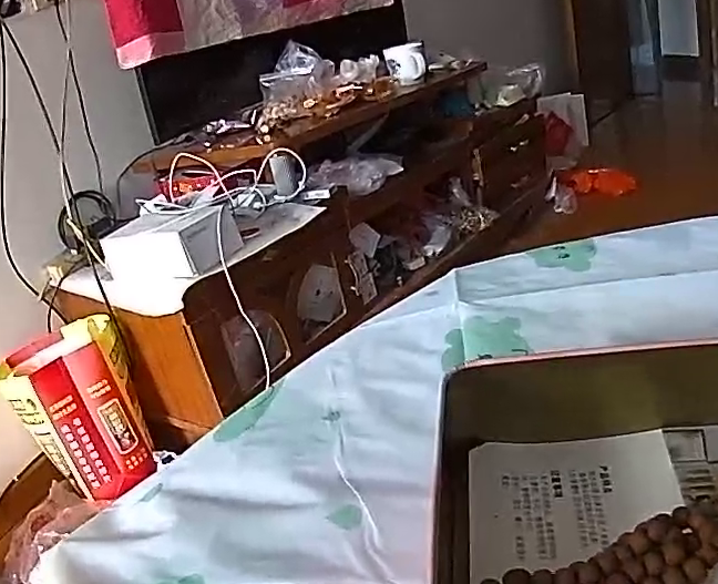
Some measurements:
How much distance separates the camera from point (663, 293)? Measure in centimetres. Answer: 34
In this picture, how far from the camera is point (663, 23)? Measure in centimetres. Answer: 442
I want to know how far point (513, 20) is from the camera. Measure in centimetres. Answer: 259
